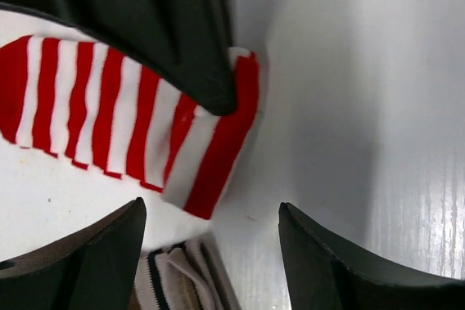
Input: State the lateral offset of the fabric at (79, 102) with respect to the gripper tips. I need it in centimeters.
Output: Close to 9.4 centimeters left.
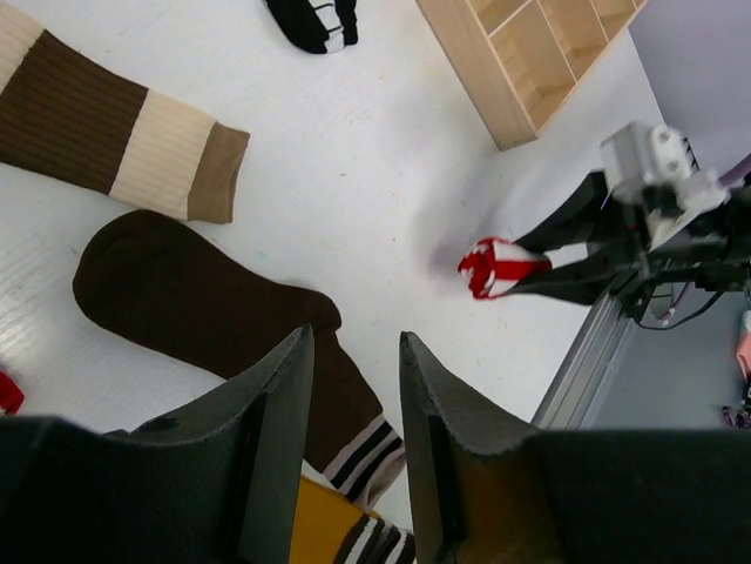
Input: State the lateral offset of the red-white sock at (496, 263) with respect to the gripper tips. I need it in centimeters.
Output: Close to 10.2 centimeters right.
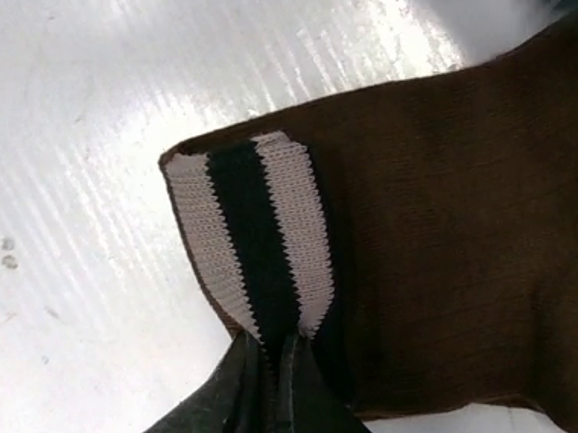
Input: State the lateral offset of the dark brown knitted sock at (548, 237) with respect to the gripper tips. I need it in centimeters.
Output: Close to 6.4 centimeters right.
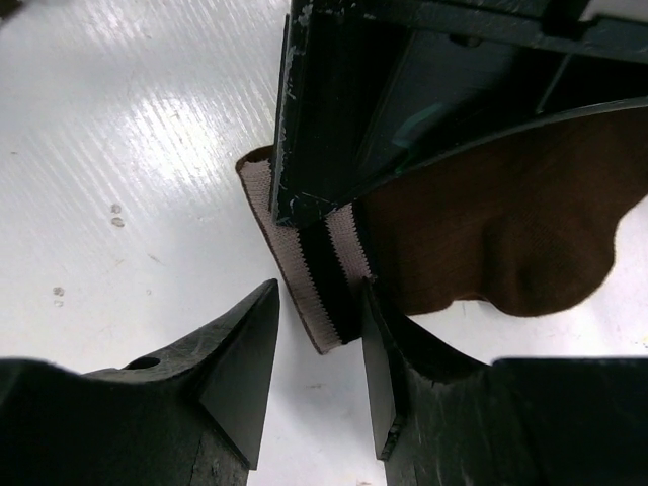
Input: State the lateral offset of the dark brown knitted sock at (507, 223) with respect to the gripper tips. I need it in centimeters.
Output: Close to 7.3 centimeters right.
